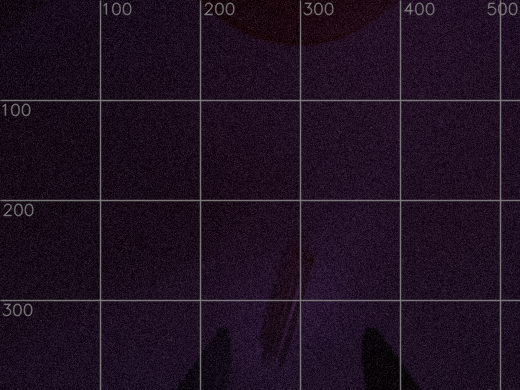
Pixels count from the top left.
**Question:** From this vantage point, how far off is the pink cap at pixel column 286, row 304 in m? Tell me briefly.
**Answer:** 0.130 metres or so.

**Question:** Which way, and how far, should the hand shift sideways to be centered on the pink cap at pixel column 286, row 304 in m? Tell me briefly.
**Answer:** Around 0.005 metres to the left.

